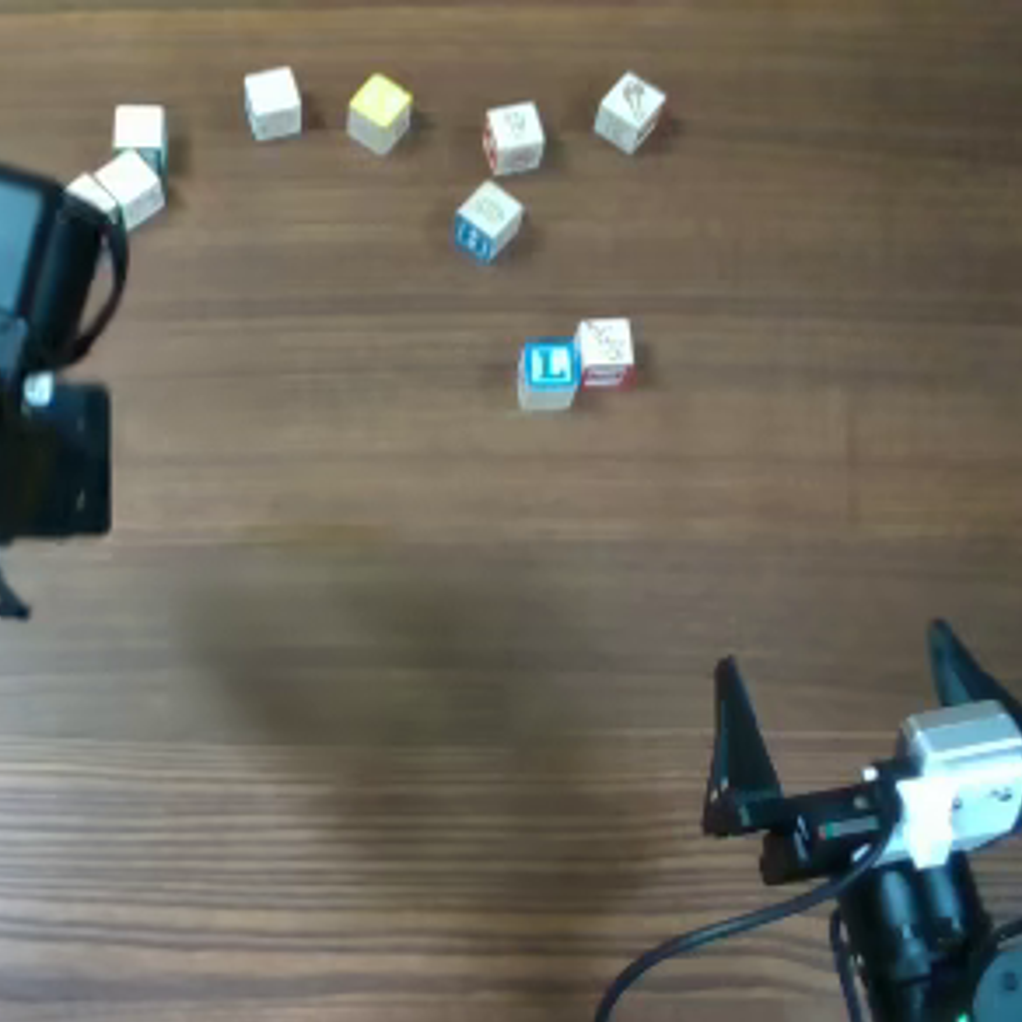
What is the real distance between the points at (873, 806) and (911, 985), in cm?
7.5
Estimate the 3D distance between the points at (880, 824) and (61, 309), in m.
0.399
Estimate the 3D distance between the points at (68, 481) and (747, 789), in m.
0.317
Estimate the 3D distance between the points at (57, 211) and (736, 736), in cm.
36.8
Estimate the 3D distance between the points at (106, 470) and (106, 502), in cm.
1.3
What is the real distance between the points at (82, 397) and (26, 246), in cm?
13.2
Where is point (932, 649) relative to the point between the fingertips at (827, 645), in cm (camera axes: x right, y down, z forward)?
4.9, 0.2, 0.1
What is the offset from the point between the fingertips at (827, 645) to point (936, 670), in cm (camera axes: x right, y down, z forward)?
5.1, 1.1, 0.2
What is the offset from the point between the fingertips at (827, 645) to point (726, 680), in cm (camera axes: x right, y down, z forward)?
-5.1, 1.6, -1.3
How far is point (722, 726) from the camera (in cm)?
73.7
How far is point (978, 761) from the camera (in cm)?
72.1
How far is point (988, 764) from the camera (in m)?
0.712
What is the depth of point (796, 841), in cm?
67.9
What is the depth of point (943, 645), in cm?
72.9
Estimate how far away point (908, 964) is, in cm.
66.6
